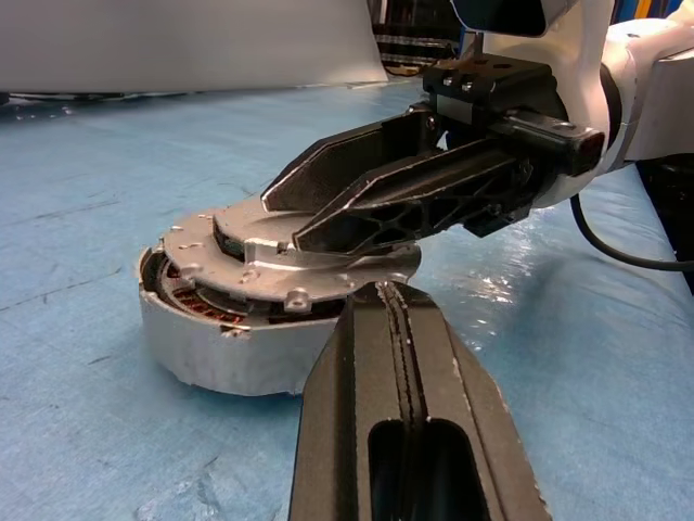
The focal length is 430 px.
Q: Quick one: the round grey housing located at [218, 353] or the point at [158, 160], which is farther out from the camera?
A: The point at [158, 160] is further away.
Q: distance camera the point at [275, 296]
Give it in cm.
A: 12.0 centimetres from the camera.
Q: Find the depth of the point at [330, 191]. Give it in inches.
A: Maybe 6.4 inches.
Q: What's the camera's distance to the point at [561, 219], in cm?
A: Maybe 31.8 centimetres.
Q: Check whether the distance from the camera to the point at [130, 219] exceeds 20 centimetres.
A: Yes.
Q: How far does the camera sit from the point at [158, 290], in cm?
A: Approximately 12.8 centimetres.
